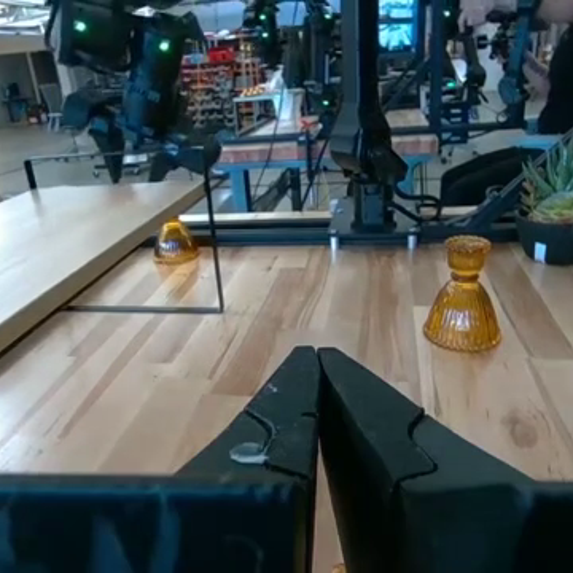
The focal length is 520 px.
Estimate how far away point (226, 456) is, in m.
0.063
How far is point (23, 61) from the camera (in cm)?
376.3
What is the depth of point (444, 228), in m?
0.713
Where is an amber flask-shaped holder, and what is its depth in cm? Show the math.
Location: (460, 328)
Edges: (462, 236), (462, 350)
Span in the image = 350 - 236 = 114 px
True span: about 10.3 cm
Depth = focal length * true span / span in the image = 520 * 10.3 / 114 = 47.0 cm
